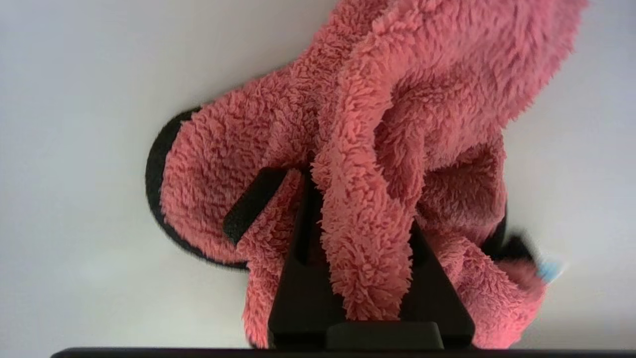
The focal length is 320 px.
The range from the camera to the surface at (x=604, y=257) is 6 in.
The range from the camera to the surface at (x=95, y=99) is 5 in.
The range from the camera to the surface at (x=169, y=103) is 5 in.
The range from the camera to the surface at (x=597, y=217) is 5 in.
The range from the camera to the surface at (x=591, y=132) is 5 in.
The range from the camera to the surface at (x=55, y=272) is 6 in.
